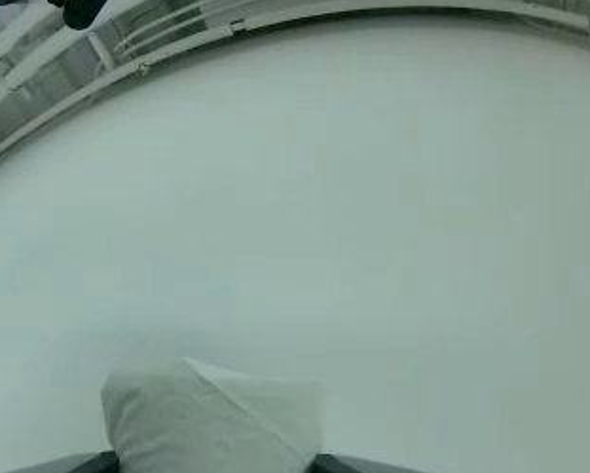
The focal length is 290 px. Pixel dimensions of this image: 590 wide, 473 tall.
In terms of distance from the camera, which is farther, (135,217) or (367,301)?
(135,217)

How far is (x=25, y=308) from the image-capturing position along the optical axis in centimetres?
29.6

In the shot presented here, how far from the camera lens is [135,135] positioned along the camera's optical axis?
642mm

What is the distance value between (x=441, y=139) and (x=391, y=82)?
0.795 feet

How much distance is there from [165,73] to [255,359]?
4.000 ft

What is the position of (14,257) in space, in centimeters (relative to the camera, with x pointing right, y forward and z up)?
(-54.8, 40.2, -0.4)

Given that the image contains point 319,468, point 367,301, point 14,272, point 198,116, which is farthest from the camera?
point 198,116

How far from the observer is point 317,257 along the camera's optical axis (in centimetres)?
29.1

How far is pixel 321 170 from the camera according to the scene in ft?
1.305

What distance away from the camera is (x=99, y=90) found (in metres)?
1.092

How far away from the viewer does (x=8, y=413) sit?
179 mm

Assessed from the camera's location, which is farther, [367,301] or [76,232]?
[76,232]

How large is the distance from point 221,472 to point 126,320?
10.12 inches

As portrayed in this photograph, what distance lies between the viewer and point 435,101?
522 mm

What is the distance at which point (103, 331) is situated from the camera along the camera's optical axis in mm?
252

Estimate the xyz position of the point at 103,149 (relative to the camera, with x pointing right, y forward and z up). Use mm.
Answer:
(-471, 648, 255)

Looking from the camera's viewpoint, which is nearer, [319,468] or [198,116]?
[319,468]

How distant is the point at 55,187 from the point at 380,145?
71.2cm

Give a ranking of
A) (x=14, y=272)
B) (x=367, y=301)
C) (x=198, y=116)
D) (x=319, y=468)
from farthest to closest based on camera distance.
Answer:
(x=198, y=116) → (x=14, y=272) → (x=367, y=301) → (x=319, y=468)

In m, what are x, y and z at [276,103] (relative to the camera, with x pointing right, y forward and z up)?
(-0.029, 0.590, 0.268)

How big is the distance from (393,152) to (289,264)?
0.762 ft

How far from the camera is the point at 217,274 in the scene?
29.0 centimetres

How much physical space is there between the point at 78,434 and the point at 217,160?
427 millimetres
